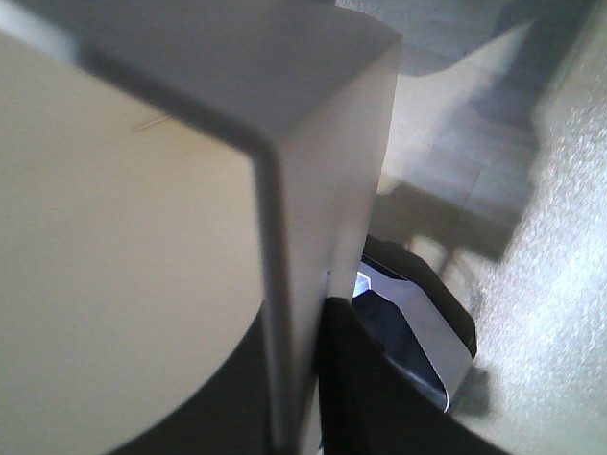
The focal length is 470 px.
Q1. Find the difference in distance from the camera, the point at (59, 320) versus the point at (304, 268).
A1. about 6.4 inches

Q2. Give the depth of the point at (560, 100) relative to the camera.
A2. about 26.6 inches

Q3. How far from the camera would you say the point at (477, 257) is?
A3. about 32.9 inches

Q4. i need the depth for the point at (451, 73)
A4. about 30.0 inches

Q5. How much further from the camera does the point at (562, 35) appear to be than the point at (214, 320)?
A5. about 13.3 inches

Q6. dist the point at (562, 35) to the point at (451, 73)?
A6. about 6.4 inches

Q7. What's the as-the-crow-flies distance from the point at (304, 268) to the point at (560, 100)?
A7. about 28.0 inches

